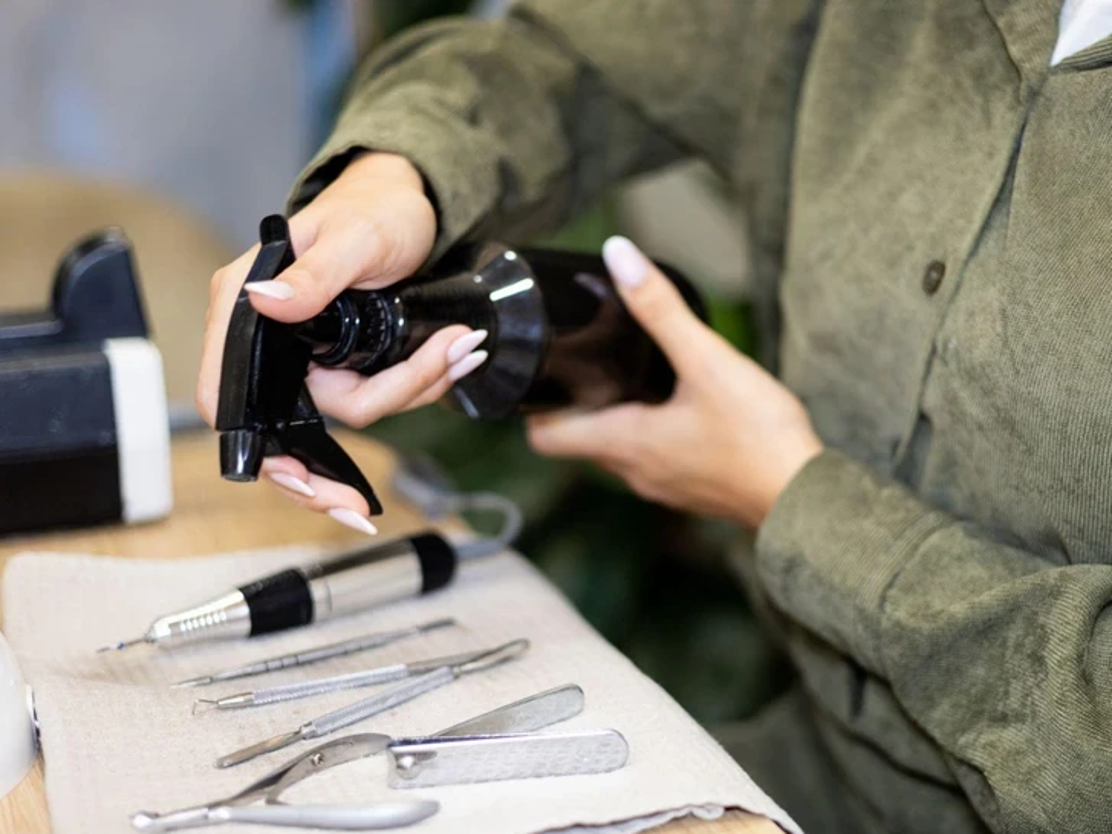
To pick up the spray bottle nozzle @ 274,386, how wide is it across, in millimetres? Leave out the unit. 30
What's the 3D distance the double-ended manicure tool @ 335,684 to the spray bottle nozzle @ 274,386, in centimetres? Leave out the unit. 11.2
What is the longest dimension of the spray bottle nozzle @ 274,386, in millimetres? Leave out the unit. 111
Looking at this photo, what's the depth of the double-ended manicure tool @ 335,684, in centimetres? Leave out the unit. 69.7
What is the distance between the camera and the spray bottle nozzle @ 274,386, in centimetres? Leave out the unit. 72.5
